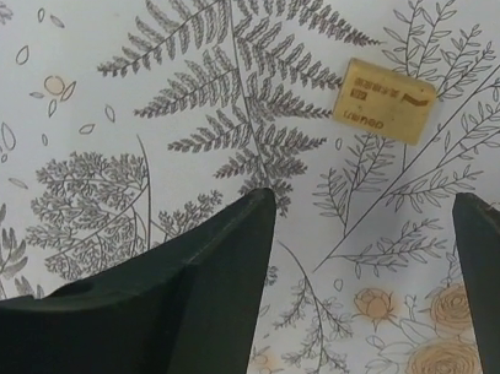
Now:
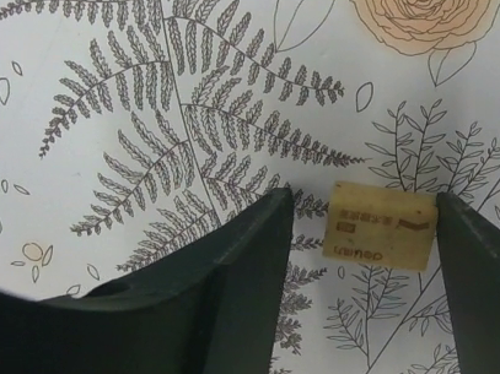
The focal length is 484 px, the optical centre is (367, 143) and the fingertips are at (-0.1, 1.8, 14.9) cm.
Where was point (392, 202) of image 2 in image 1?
[399, 80]
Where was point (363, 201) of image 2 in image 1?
[376, 74]
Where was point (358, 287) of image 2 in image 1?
[350, 159]
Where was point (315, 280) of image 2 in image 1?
[314, 148]
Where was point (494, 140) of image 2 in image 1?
[489, 43]
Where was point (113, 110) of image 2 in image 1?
out of view
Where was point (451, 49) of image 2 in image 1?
out of view
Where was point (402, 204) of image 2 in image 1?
[408, 82]
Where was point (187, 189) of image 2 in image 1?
[217, 45]
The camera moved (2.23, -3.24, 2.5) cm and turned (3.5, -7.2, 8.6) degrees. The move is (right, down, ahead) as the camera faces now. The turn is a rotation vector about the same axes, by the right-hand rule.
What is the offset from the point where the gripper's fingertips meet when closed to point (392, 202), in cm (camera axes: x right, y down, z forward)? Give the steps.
Match in image 1: (399, 80)
Lens distortion: small
Corrected for the turn = (399, 80) rotated by (-3.5, 7.2, -8.6) degrees = (453, 100)
Disparity in y = 100 − 202 = -102 px
Pixels from centre = 100 − 143 = -43 px
Depth = (focal length × move down − pixels from centre × move ahead) / disparity = (484 × (-3.24) − (-43) × 2.5) / (-102) = (-1568.16 − (-107.5)) / (-102) = -1460.66 / (-102) = 14.3 cm
Right of the camera = (x − centre x) × depth / focal length = (392 − 367) × 14.3 / 484 = 0.7 cm
Down from the camera = (y − centre y) × depth / focal length = (202 − 143) × 14.3 / 484 = 1.7 cm
Offset = (right, down, depth) − fingertips = (0.7, 1.7, 14.3) − (-0.1, 1.8, 14.9) = (0.8, -0.1, -0.6) cm
Between the fingers? yes
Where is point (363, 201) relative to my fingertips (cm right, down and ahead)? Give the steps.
Match in image 1: (376, 74)
Lens distortion: small
Corrected for the turn = (376, 74) rotated by (-3.5, 7.2, -8.6) degrees = (429, 98)
Disparity in y = 98 − 201 = -103 px
Pixels from centre = 98 − 143 = -45 px
Depth = (focal length × move down − pixels from centre × move ahead) / disparity = (484 × (-3.24) − (-45) × 2.5) / (-103) = (-1568.16 − (-112.5)) / (-103) = -1455.66 / (-103) = 14.1 cm
Right of the camera = (x − centre x) × depth / focal length = (363 − 367) × 14.1 / 484 = -0.1 cm
Down from the camera = (y − centre y) × depth / focal length = (201 − 143) × 14.1 / 484 = 1.7 cm
Offset = (right, down, depth) − fingertips = (-0.1, 1.7, 14.1) − (-0.1, 1.8, 14.9) = (0.0, -0.1, -0.8) cm
Between the fingers? yes
